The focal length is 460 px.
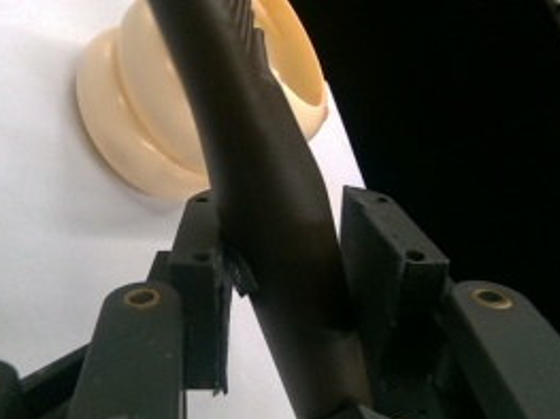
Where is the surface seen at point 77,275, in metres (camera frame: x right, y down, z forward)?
(-0.088, 0.029, 0.193)

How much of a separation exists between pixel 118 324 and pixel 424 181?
1244 millimetres

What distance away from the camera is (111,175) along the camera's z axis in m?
0.232

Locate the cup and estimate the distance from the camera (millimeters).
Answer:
(137, 126), 213 millimeters

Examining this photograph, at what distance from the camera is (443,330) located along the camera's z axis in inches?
3.01

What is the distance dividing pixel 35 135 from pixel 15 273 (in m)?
0.067

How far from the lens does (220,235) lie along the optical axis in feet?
0.300

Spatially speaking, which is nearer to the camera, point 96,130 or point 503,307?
point 503,307

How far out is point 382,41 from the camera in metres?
1.325

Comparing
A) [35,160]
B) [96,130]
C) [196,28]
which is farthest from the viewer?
[96,130]

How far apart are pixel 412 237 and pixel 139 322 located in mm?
51

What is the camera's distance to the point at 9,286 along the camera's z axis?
0.165 metres

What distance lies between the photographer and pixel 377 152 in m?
1.319

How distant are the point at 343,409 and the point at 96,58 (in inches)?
7.84

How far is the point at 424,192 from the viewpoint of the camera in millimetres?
1238

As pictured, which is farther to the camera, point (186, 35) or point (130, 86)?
point (130, 86)

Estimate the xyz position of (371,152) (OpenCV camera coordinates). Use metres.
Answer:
(0.252, -0.160, 1.326)

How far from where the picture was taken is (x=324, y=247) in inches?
3.64
